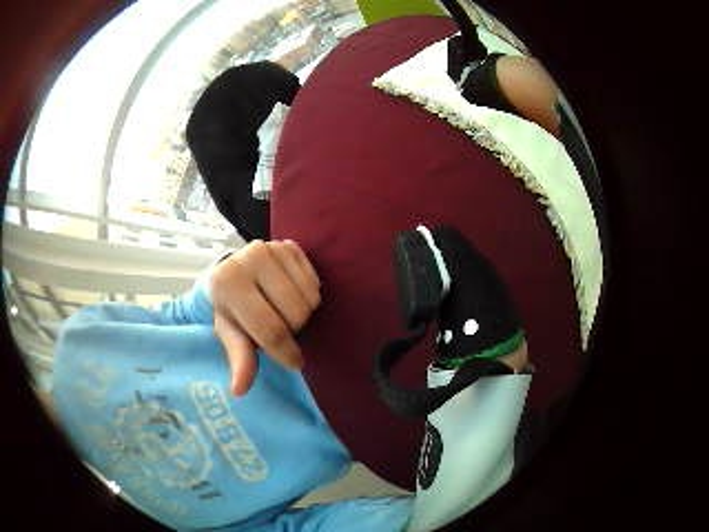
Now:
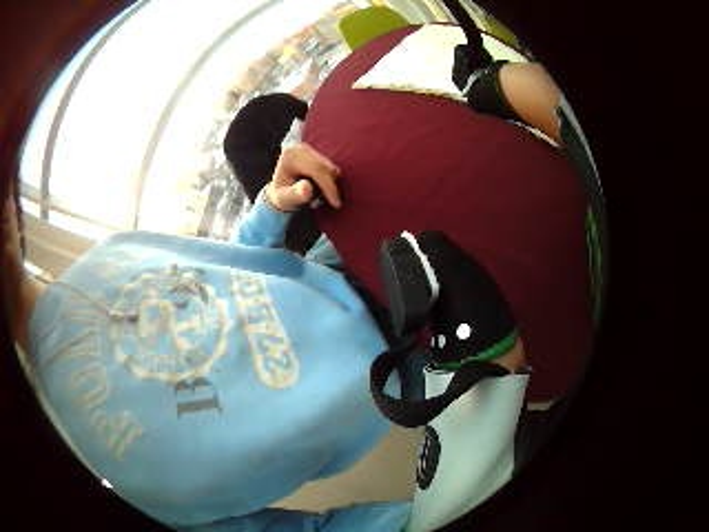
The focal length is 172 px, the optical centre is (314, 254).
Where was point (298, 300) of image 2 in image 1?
[262, 430]
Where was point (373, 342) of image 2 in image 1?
[328, 452]
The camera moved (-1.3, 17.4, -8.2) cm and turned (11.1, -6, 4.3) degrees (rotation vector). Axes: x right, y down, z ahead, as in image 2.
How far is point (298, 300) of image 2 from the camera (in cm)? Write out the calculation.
Same point in image 1: (262, 430)
Lens distortion: too large to triangulate
Depth by eye ≈ 17.6 cm
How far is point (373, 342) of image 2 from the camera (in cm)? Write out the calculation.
Same point in image 1: (328, 452)
Lens distortion: too large to triangulate
Depth by eye ≈ 16.0 cm
